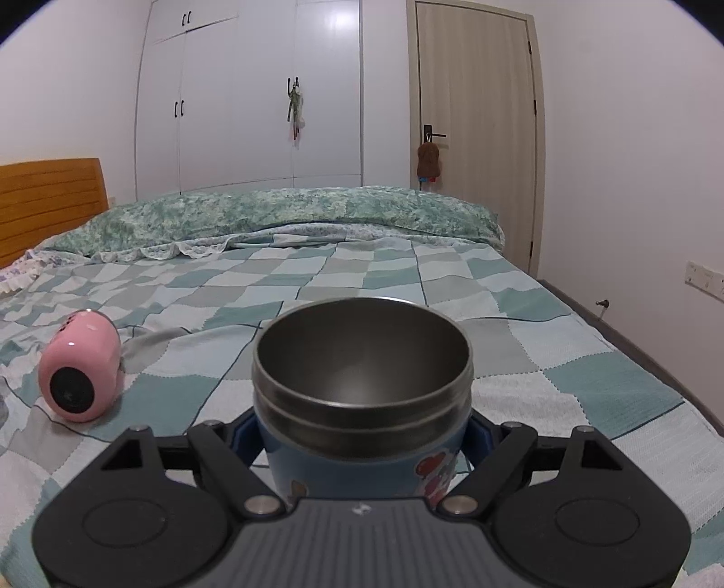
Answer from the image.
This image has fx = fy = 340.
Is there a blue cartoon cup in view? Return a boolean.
True
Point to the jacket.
I can't see the jacket here.
